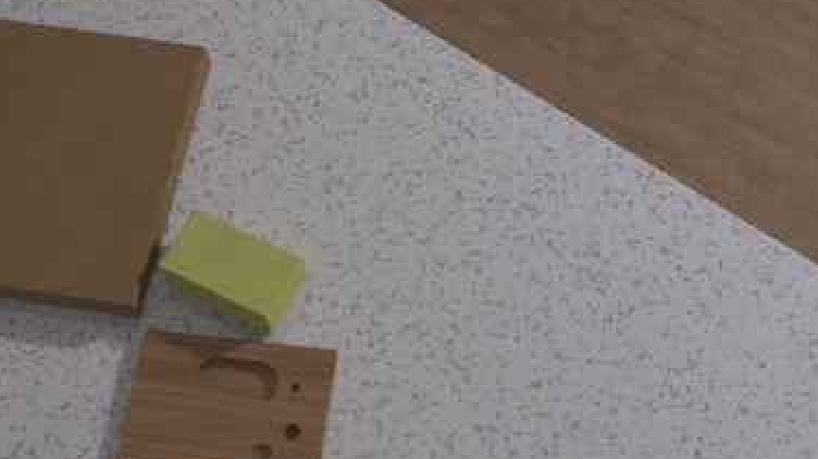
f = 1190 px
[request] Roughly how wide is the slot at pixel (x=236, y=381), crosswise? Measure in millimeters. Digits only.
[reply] 32
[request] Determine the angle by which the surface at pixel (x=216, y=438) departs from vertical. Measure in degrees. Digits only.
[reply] 90
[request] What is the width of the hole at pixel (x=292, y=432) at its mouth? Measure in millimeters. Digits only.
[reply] 12
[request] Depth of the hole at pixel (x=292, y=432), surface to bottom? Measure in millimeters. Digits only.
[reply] 7
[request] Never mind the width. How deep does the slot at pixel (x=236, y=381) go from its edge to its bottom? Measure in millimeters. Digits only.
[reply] 5
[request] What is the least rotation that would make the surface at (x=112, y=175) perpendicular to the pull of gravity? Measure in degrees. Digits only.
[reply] 0
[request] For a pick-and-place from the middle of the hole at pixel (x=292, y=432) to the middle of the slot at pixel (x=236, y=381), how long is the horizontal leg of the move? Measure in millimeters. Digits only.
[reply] 55
